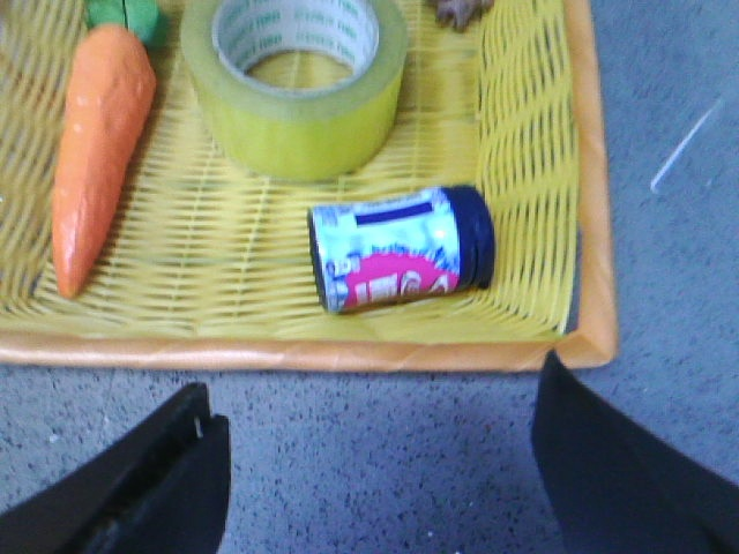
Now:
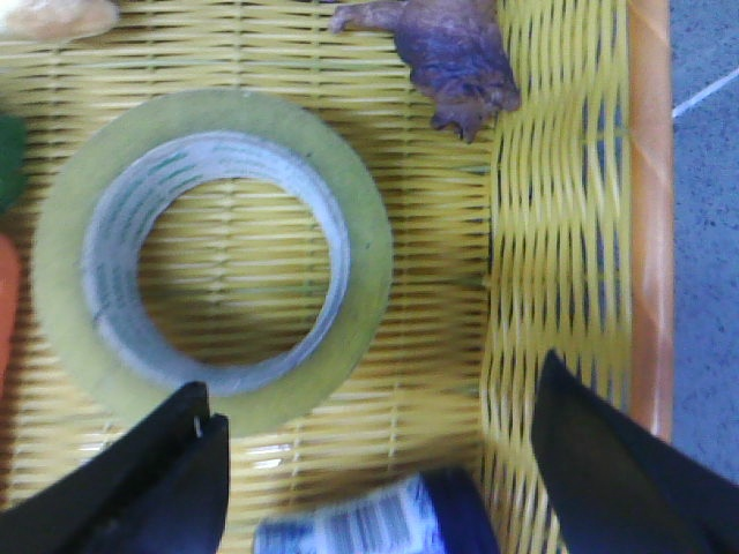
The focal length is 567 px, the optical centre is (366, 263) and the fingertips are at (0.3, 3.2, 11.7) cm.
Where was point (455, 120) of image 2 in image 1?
[451, 10]
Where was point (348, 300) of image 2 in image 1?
[378, 56]
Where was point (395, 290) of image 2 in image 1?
[412, 116]
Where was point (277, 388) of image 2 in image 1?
[331, 98]
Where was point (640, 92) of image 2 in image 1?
out of view
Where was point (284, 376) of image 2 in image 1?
[336, 92]
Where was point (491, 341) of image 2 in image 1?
[483, 148]
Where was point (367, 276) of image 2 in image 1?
[390, 45]
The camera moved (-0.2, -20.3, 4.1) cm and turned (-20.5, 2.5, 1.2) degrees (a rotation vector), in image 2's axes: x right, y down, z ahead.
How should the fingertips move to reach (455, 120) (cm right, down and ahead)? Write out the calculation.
Match in image 1: (451, 10)
Lens distortion: small
With the camera's turn undone = (451, 10) rotated by (20.5, -2.5, -1.2) degrees = (437, -294)
Parallax in y = -294 - 120 = -414 px
Pixels from centre = -294 - 263 = -557 px
Depth = (focal length * move down - pixels from centre * move ahead) / parallax = (567 * (-20.3) - (-557) * 4.1) / (-414) = (-11510.1 - (-2283.7)) / (-414) = -9226.4 / (-414) = 22.3 cm
Right of the camera = (x - centre x) * depth / focal length = (455 - 366) * 22.3 / 567 = 3.5 cm
Down from the camera = (y - centre y) * depth / focal length = (120 - 263) * 22.3 / 567 = -5.6 cm
From the fingertips = (right, down, depth) - fingertips = (3.5, -5.6, 22.3) - (0.3, 3.2, 11.7) = (3.2, -8.8, 10.6) cm
Would the fingertips close on that exact spot? no
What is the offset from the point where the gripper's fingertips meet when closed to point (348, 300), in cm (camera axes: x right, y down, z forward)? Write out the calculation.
Match in image 1: (378, 56)
Lens distortion: small
With the camera's turn undone = (378, 56) rotated by (20.5, -2.5, -1.2) degrees = (345, -222)
Parallax in y = -222 - 300 = -522 px
Pixels from centre = -222 - 263 = -485 px
Depth = (focal length * move down - pixels from centre * move ahead) / parallax = (567 * (-20.3) - (-485) * 4.1) / (-522) = (-11510.1 - (-1988.5)) / (-522) = -9521.6 / (-522) = 18.2 cm
Right of the camera = (x - centre x) * depth / focal length = (348 - 366) * 18.2 / 567 = -0.6 cm
Down from the camera = (y - centre y) * depth / focal length = (300 - 263) * 18.2 / 567 = 1.2 cm
From the fingertips = (right, down, depth) - fingertips = (-0.6, 1.2, 18.2) - (0.3, 3.2, 11.7) = (-0.9, -2.0, 6.5) cm
Would the fingertips close on that exact spot? no
